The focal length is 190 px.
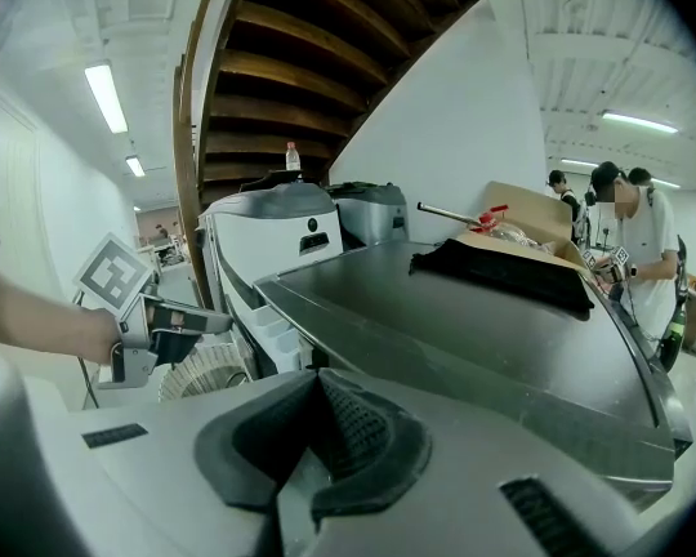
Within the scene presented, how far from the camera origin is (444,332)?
20.1cm

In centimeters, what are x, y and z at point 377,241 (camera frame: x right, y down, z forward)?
(17.7, -22.1, 116.7)

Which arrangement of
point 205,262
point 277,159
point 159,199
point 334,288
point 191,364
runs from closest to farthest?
1. point 334,288
2. point 191,364
3. point 205,262
4. point 277,159
5. point 159,199

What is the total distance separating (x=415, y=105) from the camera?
1.110 metres

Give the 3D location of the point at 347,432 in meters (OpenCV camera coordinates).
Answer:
(0.002, 0.075, 0.082)

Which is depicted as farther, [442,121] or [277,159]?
[277,159]

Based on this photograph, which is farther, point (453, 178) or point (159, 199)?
point (159, 199)

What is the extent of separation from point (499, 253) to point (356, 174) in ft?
4.992

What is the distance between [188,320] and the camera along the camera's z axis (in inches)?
7.09

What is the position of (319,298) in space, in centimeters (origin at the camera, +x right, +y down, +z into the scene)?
(-4.3, 3.0, 28.4)

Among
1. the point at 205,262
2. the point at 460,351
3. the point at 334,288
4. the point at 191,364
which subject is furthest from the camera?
the point at 205,262

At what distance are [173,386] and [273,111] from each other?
5.425 ft

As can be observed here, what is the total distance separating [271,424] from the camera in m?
0.067

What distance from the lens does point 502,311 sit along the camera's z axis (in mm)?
227

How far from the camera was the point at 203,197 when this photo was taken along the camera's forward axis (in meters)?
1.287

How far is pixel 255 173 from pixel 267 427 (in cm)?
182.6

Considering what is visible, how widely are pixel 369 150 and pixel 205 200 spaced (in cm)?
145.8

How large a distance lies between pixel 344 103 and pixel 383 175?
0.640 metres

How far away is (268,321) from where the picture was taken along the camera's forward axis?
32.1 cm

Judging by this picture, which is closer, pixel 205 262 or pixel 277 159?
pixel 205 262

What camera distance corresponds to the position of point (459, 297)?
0.896 feet

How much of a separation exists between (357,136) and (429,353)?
1847 millimetres

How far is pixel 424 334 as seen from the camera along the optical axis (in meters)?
0.199
